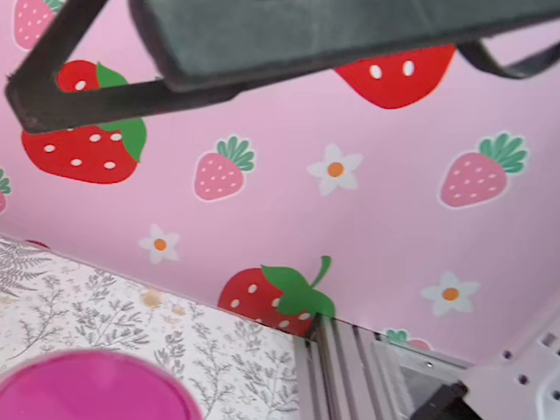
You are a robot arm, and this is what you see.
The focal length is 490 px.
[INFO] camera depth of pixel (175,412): 7.0 cm
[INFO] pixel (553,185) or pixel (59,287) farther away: Pixel (553,185)
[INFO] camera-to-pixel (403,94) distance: 61.9 cm
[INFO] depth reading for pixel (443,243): 69.3 cm
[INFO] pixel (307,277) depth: 70.7 cm
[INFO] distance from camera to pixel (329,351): 67.0 cm
